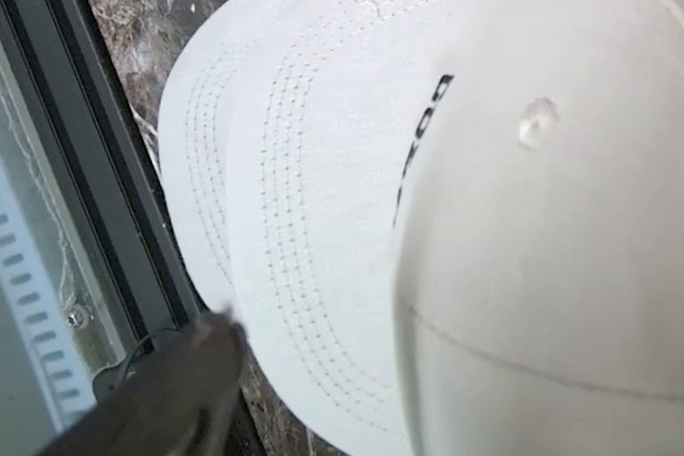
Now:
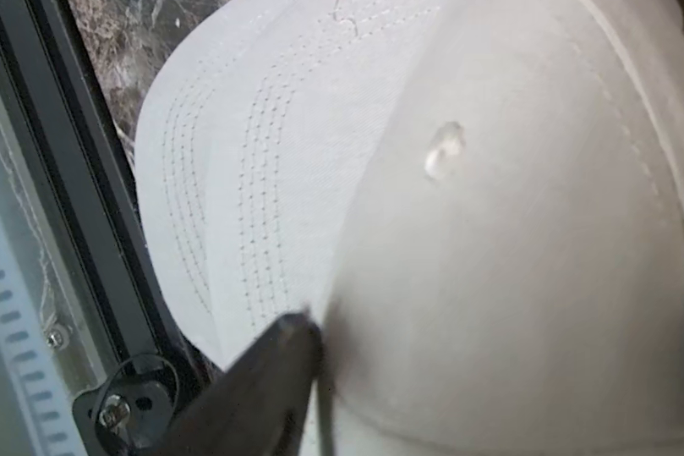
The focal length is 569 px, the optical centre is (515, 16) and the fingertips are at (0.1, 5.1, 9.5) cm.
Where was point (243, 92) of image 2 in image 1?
[263, 71]
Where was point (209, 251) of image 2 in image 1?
[230, 225]
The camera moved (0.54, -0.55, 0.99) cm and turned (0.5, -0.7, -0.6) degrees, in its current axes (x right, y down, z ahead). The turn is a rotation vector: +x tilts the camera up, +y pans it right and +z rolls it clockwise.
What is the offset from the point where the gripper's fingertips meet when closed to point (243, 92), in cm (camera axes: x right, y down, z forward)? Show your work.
In image 1: (263, 71)
Lens distortion: small
Without the rotation = (263, 71) rotated by (-0.5, 0.7, 0.6) degrees = (270, 73)
Parallax in x = 270 − 243 = 27 px
Pixels from centre = 270 − 515 = -245 px
Depth = (focal length × move right − pixels from centre × move ahead) / parallax = (569 × 0.54 − (-245) × 0.99) / 27 = (307.26 − (-242.55)) / 27 = 549.81 / 27 = 20.4 cm
Right of the camera ≈ -9.8 cm
Down from the camera ≈ 2.5 cm
Offset = (right, down, depth) − fingertips = (-9.8, 2.5, 20.4) − (0.1, 5.1, 9.5) = (-9.9, -2.6, 10.9) cm
If I closed now, would that point be between the fingertips? no
